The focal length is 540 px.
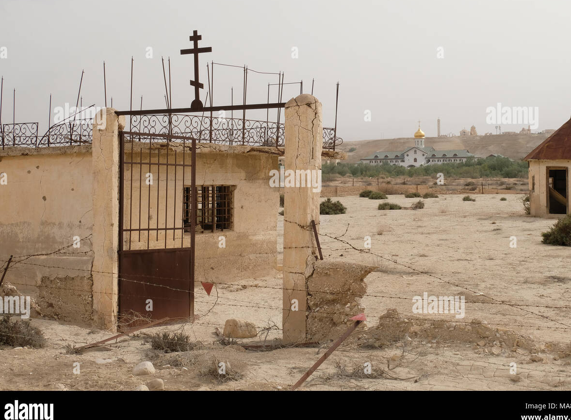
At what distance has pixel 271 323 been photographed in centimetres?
958

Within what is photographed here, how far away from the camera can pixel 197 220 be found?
12835mm

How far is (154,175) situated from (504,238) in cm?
1313

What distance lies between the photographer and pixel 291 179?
25.6 feet

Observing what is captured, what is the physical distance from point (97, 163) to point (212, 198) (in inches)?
159

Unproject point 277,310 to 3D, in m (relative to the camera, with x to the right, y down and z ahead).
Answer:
(-0.15, 1.95, 10.56)

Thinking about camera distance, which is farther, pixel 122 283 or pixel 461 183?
pixel 461 183

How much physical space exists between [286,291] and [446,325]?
2257mm

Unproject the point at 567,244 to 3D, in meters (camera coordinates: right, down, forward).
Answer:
(8.96, 1.09, 16.92)

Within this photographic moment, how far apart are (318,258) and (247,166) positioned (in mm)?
5912

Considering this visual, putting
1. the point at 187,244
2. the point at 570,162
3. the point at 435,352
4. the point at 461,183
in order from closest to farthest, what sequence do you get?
the point at 435,352 < the point at 187,244 < the point at 570,162 < the point at 461,183

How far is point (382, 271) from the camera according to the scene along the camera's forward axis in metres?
14.0

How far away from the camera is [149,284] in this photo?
30.2ft

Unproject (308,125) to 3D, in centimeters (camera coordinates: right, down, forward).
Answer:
(33, -122, 778)

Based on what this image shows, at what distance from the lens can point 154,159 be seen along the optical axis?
11226 mm

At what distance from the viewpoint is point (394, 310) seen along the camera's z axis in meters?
7.61

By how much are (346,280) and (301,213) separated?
3.80ft

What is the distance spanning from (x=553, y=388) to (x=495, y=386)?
0.55 m

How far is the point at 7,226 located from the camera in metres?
10.6

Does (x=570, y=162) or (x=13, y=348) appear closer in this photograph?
(x=13, y=348)

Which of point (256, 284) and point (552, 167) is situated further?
point (552, 167)

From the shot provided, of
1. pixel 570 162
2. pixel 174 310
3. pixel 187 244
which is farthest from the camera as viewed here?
pixel 570 162

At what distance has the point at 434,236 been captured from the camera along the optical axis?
66.3ft
